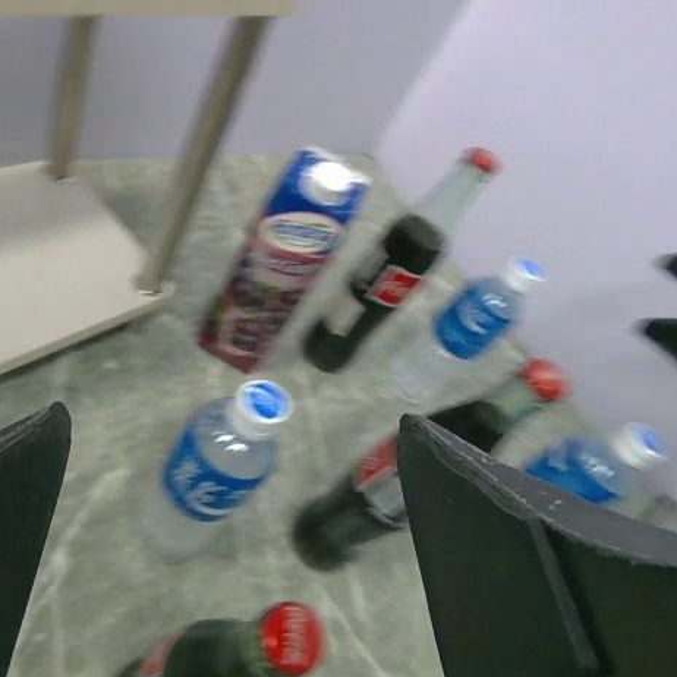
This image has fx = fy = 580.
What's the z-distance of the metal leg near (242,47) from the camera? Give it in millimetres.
360 millimetres.

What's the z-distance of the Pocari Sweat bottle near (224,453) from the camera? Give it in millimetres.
345 millimetres.

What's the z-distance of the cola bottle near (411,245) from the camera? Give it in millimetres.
520 millimetres.

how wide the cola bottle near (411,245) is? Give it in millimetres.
51 millimetres.

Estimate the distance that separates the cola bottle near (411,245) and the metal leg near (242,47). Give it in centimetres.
23.8 centimetres.

